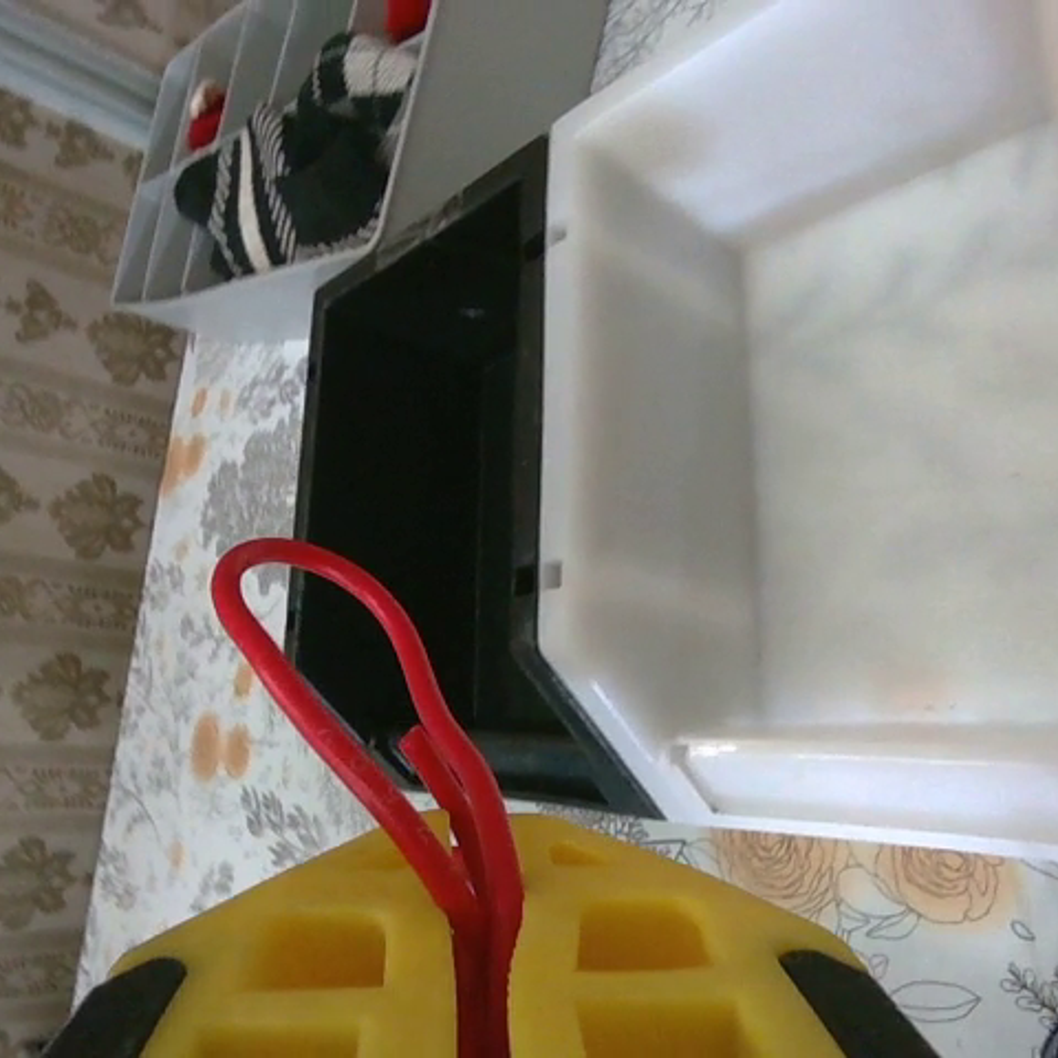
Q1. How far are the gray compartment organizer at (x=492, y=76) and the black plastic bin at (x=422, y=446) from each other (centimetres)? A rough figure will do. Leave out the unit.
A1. 14

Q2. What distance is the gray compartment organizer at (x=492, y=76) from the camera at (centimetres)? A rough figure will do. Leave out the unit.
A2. 31

